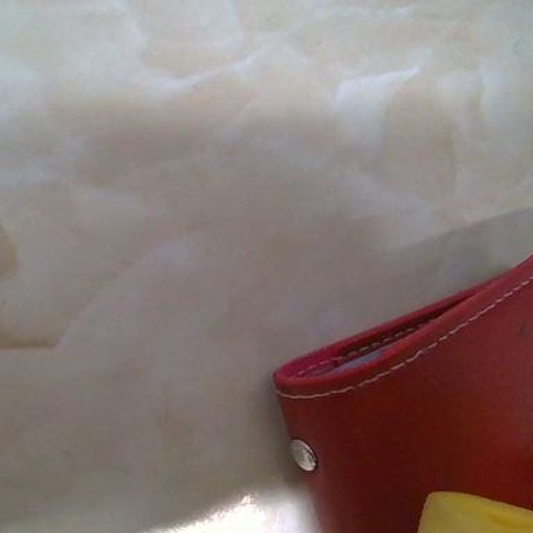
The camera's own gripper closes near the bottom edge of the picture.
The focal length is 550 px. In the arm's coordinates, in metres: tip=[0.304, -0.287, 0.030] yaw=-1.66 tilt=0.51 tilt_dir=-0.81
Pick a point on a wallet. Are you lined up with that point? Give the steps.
Wallet: pixel (472, 394)
Where the gripper would land: (167, 483)
Error right in the image ≈ 0.051 m
Error up in the image ≈ 0.020 m
Image right, in the arm's axes = (cos(yaw), sin(yaw)) = (cos(-1.66), sin(-1.66)) = (-0.089, -0.996)
Image up, in the arm's axes = (-sin(yaw), cos(yaw)) = (0.996, -0.089)
Move = error right × image right + error up × image up = 0.051 × (-0.089, -0.996) + 0.020 × (0.996, -0.089) = (0.015, -0.053) m
New position = tip + move = (0.304, -0.287) + (0.015, -0.053) = (0.319, -0.340) m
Length of the move = √(0.015² + (-0.053)²) = 0.055 m
Lined up (within 0.02 m)? 0.055 ≥ 0.02, so no
